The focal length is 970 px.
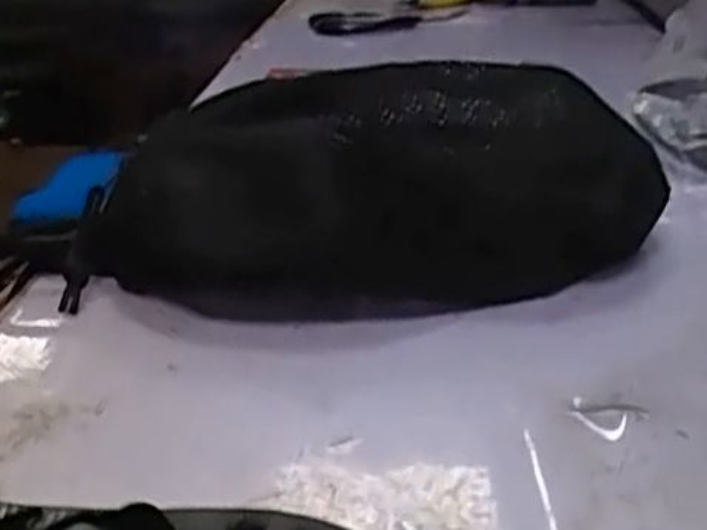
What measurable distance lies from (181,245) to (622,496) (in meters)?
0.232

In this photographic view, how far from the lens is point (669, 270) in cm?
46.2

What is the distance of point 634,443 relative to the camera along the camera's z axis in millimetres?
316

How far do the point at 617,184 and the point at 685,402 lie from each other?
0.110 metres

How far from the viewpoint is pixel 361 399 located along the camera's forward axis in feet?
1.151

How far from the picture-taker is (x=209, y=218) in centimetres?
42.7

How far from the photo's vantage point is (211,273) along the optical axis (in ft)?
1.438

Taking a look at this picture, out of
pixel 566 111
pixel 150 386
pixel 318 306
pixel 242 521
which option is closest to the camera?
pixel 242 521

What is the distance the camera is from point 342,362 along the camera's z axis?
0.379 meters

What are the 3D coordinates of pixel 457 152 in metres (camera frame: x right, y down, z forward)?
(0.045, -0.049, 0.427)

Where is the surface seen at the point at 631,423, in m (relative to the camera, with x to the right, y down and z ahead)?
(0.091, 0.052, 0.325)

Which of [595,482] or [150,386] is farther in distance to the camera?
[150,386]

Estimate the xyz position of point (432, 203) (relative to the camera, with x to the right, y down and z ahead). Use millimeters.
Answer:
(34, -26, 424)

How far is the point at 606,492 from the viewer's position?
29.8cm

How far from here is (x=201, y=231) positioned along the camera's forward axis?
435 mm

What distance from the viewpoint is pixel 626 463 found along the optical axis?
1.009 feet

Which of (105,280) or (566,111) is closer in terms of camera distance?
(105,280)

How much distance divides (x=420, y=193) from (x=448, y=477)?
14.6cm

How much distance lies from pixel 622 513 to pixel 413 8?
945mm

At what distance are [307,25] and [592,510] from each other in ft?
2.808

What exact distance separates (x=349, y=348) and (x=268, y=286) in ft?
0.175

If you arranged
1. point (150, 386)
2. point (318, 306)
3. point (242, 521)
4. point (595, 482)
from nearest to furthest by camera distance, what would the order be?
point (242, 521) → point (595, 482) → point (150, 386) → point (318, 306)

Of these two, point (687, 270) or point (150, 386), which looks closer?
point (150, 386)
